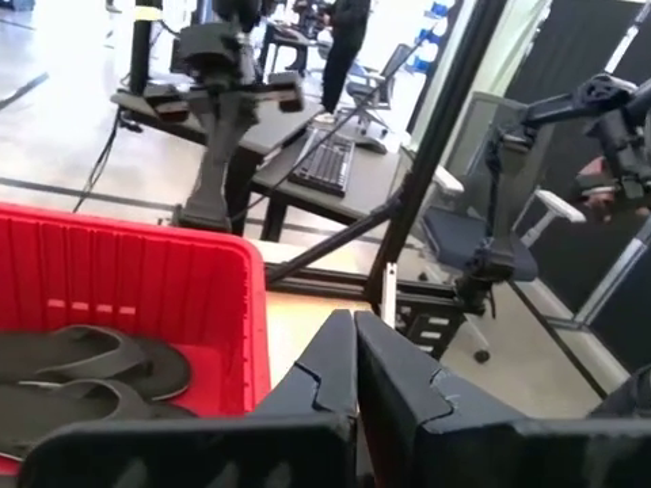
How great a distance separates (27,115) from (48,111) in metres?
0.163

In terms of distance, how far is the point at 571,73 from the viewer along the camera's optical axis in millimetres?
3019

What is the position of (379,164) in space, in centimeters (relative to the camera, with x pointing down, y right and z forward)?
(-26.3, 17.6, 146.9)

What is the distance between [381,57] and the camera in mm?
5033

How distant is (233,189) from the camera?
116.1cm

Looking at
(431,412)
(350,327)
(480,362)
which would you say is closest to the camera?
(431,412)

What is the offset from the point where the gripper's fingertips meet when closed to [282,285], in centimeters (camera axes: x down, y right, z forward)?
(6.3, -9.3, 76.8)

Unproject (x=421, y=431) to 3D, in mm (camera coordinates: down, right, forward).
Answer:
(26, 13, 61)

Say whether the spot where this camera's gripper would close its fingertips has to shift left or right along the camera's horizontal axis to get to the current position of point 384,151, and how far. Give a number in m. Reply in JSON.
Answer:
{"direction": "right", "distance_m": 0.204}

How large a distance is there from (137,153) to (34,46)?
247.5 centimetres

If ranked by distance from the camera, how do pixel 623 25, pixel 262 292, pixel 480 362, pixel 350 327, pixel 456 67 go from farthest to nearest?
pixel 623 25, pixel 480 362, pixel 456 67, pixel 262 292, pixel 350 327

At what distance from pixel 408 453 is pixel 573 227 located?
10.454 feet

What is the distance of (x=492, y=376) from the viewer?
2168mm

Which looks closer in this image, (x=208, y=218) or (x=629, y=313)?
(x=208, y=218)

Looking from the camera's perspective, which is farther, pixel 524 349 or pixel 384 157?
pixel 524 349

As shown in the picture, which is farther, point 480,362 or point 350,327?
point 480,362

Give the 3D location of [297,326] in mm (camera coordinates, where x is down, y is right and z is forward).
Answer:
(152, -52, 811)

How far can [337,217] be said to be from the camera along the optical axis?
114.5cm

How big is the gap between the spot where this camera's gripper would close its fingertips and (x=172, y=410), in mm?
540

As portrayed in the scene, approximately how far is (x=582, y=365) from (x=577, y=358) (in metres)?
0.044

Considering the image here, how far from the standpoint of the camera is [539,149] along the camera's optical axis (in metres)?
2.156

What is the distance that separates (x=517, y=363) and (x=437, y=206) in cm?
92.5

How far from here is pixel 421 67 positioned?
16.342ft

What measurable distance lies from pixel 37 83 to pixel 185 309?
13.388ft

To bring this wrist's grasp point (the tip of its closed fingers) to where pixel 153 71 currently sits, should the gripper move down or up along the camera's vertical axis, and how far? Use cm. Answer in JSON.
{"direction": "up", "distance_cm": 50.1}

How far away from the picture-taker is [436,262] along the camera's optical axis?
2.004 metres

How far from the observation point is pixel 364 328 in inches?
3.68
